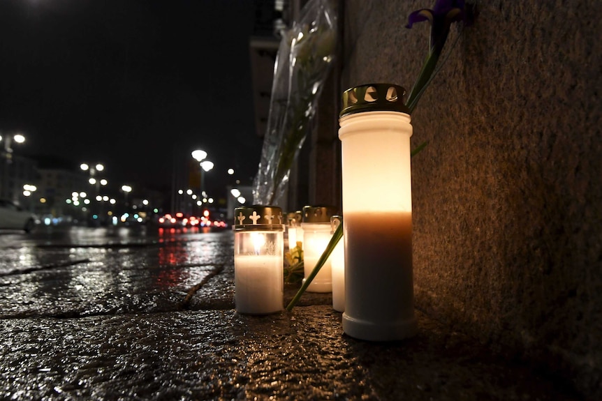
### Please report how much more distance separates the camera from the short white candle at (314, 254) than from the gold candle lid at (373, 99). A rough figure will do. Tell me briefly.
The gap is 0.22 m.

### Distance of point (400, 233) from the lens? A rough figure will do. Tell me briefly.
0.40 m, roughly.

### What distance separates the green flower stem at (318, 265) from point (357, 227)? A rough figure will do. Tell me briefly.
It's about 0.08 m.

### I need to know if the green flower stem at (318, 265) is closer than 0.8 m to the camera.
Yes.

### Compare the depth of point (563, 295) and point (357, 227). Which is farther? Tell me briefly.
I'd go with point (357, 227).

### Along the viewing direction, how far away is point (533, 63)? A rough figure will do. Tell me briefly.
Estimated at 0.35 m.

### How far is the gold candle lid at (373, 99) away from the short white candle at (314, 254)? A rough figure will do. Tell me briefly.
Straight line: 0.28 m.

